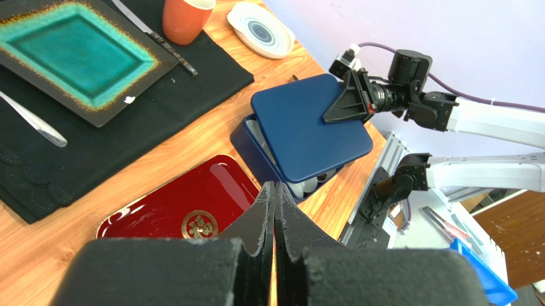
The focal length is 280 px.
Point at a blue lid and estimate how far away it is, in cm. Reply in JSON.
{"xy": [315, 145], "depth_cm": 48.4}
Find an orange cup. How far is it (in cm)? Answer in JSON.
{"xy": [186, 13], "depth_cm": 49.8}
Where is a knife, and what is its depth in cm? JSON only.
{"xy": [171, 51], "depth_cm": 53.3}
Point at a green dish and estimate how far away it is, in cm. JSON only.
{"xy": [80, 52], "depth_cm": 42.3}
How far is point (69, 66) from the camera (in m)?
0.402
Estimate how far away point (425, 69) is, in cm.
50.8
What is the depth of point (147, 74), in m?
0.466
